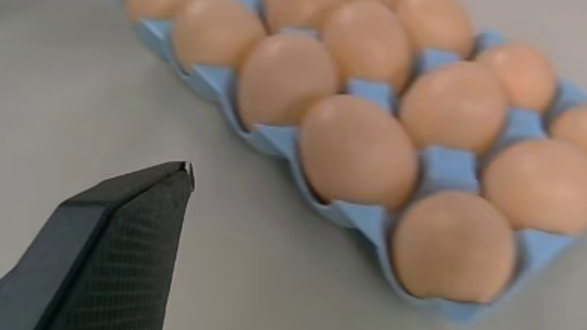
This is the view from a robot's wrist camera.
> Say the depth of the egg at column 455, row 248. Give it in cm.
It's 20.2 cm away.
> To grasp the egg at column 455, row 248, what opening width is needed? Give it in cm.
Roughly 4.3 cm.
